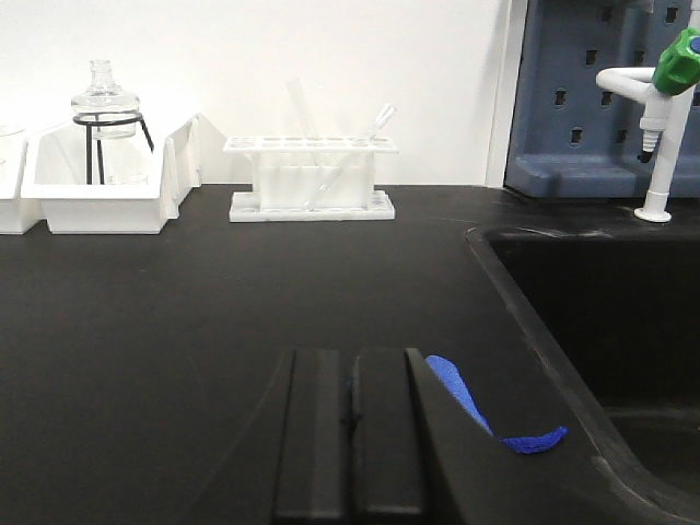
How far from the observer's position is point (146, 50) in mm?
781

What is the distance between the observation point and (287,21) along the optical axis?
2.541ft

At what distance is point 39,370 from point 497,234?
1.704 ft

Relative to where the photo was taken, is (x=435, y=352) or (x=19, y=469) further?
(x=435, y=352)

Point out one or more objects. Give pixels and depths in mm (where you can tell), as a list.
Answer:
- sink (613,318): 736 mm
- green-topped tap (661,111): 537 mm
- blue cloth (461,399)

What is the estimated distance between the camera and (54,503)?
310 mm

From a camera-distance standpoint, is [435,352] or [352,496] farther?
[435,352]

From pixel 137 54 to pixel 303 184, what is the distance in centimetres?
31.0

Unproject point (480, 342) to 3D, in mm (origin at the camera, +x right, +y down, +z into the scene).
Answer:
(113, 85, 467)

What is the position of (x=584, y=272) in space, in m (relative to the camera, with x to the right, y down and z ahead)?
(0.306, 0.037, 0.710)

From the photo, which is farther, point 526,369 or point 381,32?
point 381,32

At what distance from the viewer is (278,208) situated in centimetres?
74.4

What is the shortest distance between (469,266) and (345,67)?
0.376m

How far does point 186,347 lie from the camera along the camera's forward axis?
45.3 centimetres

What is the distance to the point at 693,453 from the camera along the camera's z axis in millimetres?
732

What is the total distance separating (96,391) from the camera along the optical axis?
0.402 metres

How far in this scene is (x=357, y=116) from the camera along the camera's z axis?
83.9cm

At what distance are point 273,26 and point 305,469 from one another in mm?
785
